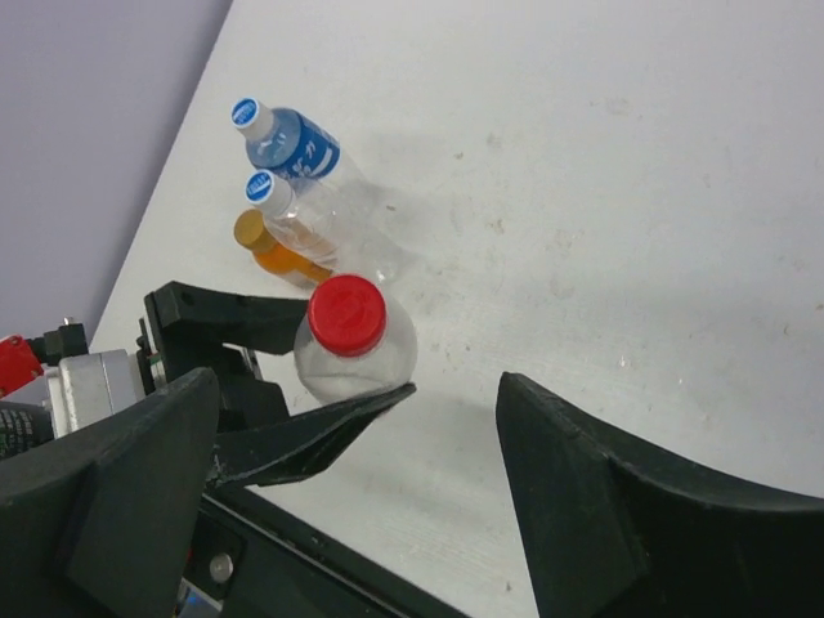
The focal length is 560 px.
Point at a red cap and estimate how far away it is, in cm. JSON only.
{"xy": [345, 312], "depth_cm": 22.0}
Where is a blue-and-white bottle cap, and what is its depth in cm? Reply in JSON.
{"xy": [251, 115], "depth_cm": 46.5}
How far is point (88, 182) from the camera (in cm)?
76.1
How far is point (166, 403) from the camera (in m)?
0.11
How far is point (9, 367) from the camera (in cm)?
20.2
